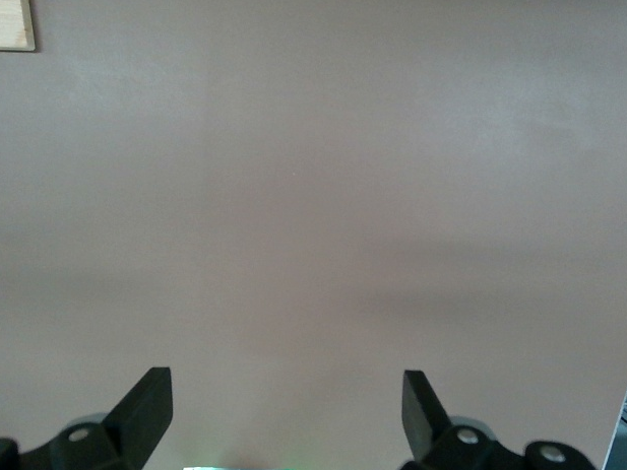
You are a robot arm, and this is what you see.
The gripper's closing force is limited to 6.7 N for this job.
- Estimate the camera's range to the point at [314, 50]. Roughly is fine.
- about 21in
- The board near [10, 20] and the point at [509, 387]: which of them is farther from the lens?
- the point at [509, 387]
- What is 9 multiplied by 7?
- 63
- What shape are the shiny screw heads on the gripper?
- The screw heads are round.
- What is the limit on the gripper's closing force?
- 6.7 N
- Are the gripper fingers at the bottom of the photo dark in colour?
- Yes, the gripper fingers are black.
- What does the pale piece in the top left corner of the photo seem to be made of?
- Light wood
